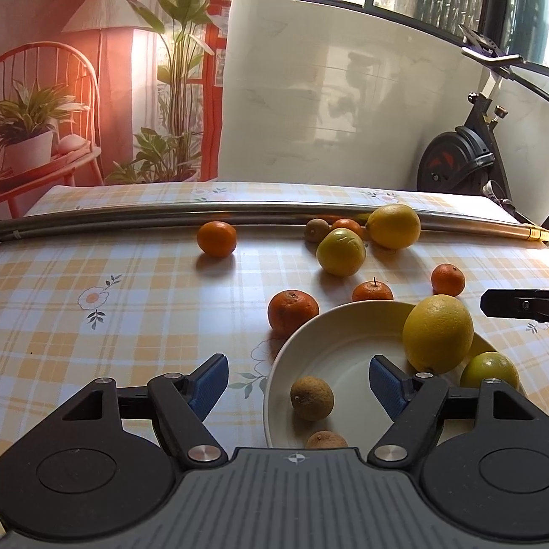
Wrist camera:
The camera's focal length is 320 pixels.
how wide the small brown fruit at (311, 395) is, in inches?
1.0in

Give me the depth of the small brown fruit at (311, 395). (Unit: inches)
6.9in

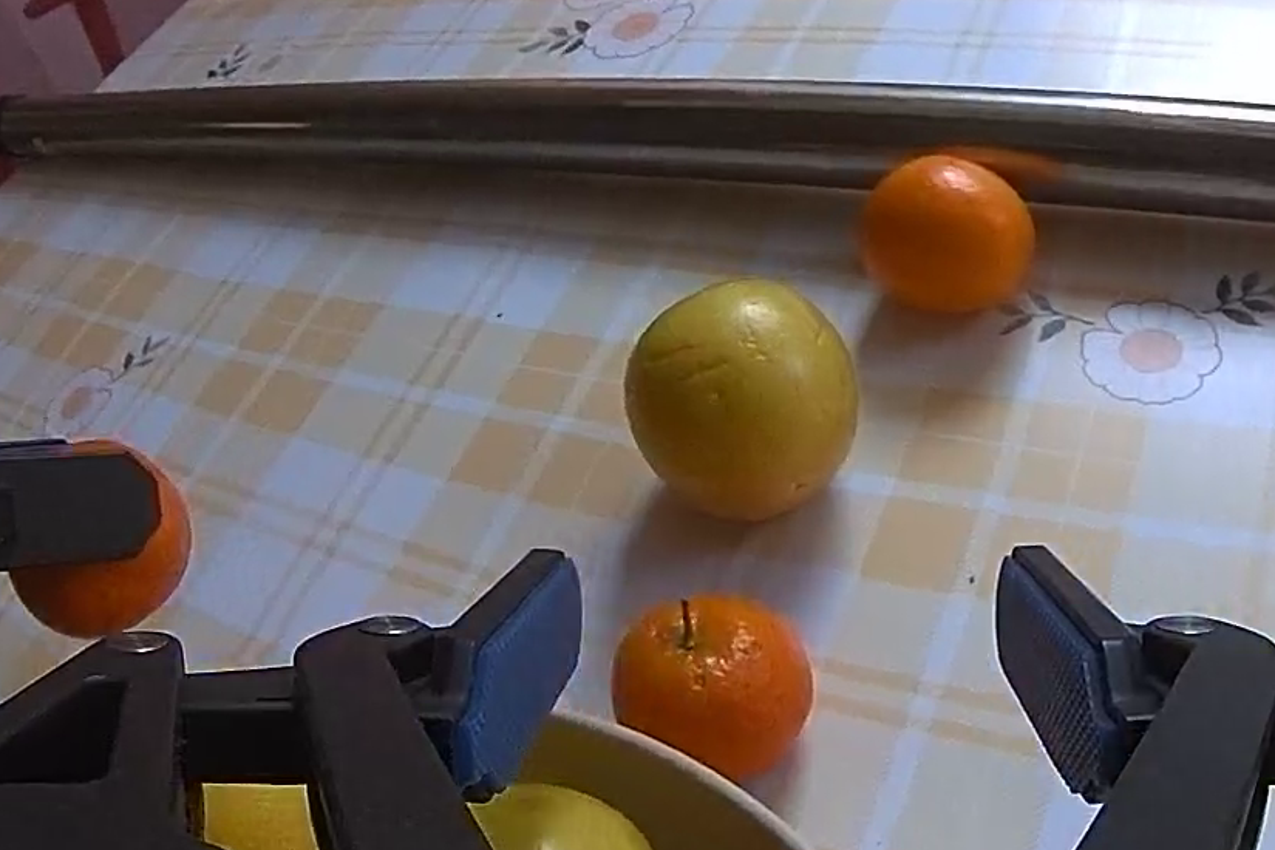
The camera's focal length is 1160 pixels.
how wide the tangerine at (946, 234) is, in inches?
1.5in

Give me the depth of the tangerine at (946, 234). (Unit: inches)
9.8in

